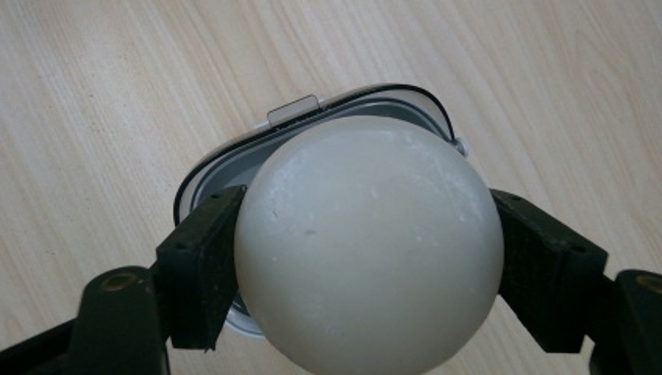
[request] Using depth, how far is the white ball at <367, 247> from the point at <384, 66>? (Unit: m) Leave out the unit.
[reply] 0.153
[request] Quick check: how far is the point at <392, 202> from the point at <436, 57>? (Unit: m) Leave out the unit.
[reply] 0.159
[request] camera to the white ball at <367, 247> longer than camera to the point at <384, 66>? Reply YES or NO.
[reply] NO.
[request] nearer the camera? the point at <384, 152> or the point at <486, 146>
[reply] point at <384, 152>
